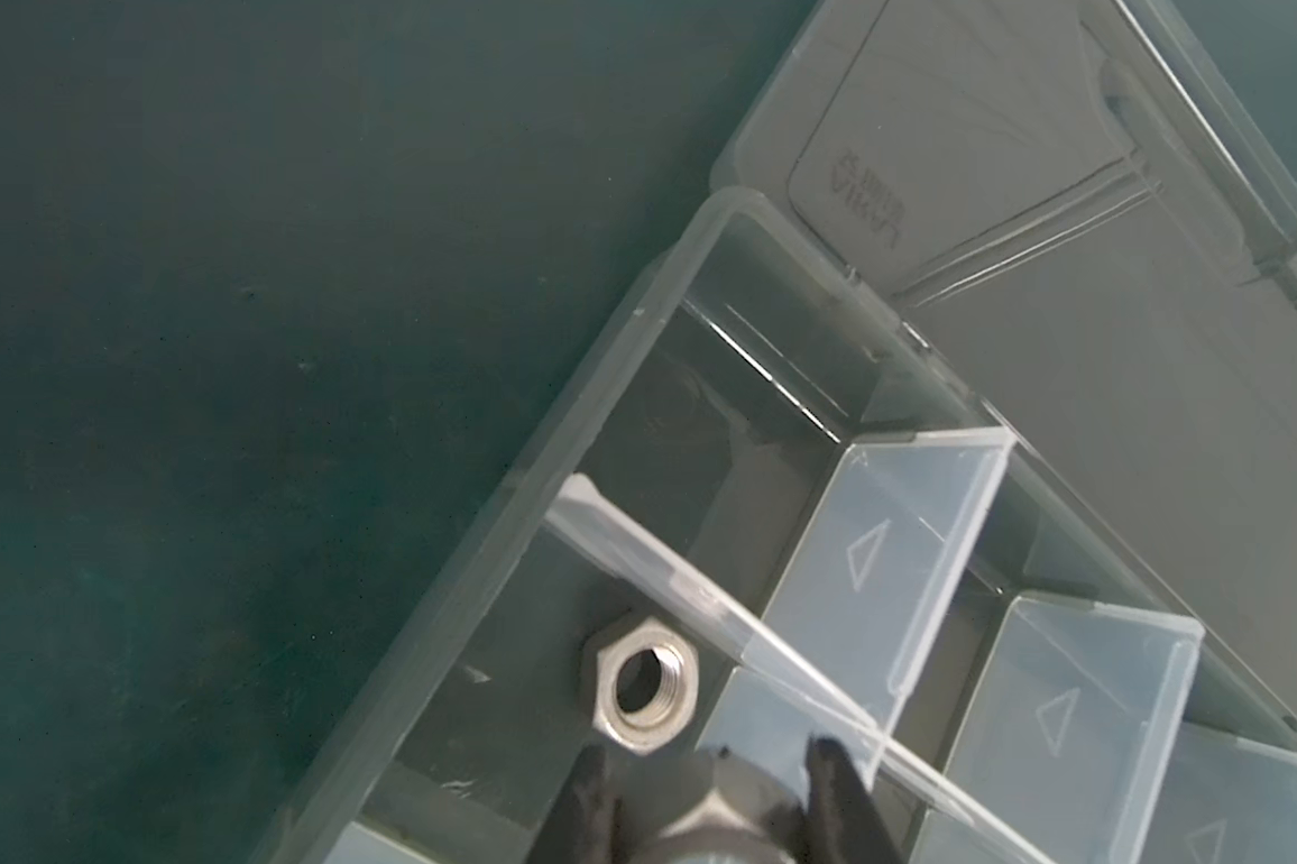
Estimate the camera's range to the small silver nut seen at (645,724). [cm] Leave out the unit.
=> 16.4
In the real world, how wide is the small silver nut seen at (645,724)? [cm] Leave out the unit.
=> 2.4
